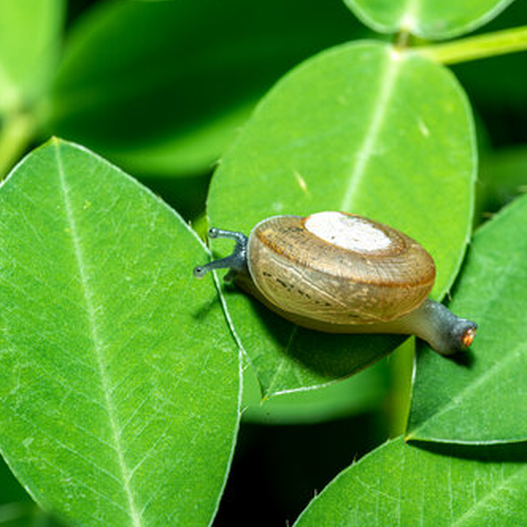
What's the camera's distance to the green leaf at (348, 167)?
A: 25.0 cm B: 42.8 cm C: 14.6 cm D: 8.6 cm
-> D
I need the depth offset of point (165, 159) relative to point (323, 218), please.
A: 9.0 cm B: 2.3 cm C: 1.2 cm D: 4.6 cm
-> B
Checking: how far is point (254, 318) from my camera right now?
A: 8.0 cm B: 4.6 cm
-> A
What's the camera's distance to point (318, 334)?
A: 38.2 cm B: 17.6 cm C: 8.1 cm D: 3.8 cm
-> C
